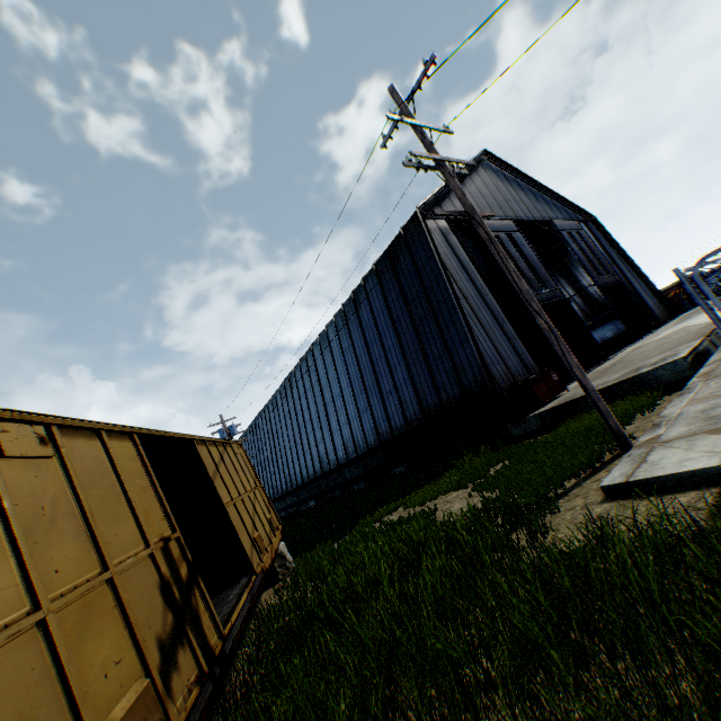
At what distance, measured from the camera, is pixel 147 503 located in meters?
4.72

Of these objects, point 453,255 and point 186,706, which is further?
point 453,255

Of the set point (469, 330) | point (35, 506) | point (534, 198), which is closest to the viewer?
point (35, 506)

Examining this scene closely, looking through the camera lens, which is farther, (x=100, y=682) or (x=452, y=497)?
(x=452, y=497)

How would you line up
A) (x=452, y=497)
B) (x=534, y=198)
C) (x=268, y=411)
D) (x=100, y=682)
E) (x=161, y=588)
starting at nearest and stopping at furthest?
(x=100, y=682)
(x=161, y=588)
(x=452, y=497)
(x=534, y=198)
(x=268, y=411)

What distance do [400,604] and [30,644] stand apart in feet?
10.8

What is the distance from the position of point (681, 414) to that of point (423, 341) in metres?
11.7

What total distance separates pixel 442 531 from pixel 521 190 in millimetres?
28223

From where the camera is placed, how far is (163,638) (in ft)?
12.1

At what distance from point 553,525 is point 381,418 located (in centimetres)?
1599

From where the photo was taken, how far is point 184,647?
393 centimetres

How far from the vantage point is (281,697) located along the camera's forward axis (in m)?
3.57

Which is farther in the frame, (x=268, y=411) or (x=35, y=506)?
(x=268, y=411)

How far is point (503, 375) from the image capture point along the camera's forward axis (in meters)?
15.8

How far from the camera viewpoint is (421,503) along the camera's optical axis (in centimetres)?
1059

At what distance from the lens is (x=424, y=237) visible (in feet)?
57.8

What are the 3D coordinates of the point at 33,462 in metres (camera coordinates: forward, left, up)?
(3.22, 2.93, -0.91)

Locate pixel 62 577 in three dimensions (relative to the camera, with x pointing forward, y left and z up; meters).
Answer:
(2.90, 2.40, -1.75)

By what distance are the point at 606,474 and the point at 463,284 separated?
12.9m

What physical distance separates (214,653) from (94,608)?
2.07 metres

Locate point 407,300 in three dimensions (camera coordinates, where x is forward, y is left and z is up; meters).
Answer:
(18.80, -2.44, 3.14)

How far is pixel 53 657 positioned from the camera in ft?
8.19

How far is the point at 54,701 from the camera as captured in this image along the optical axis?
7.74 feet
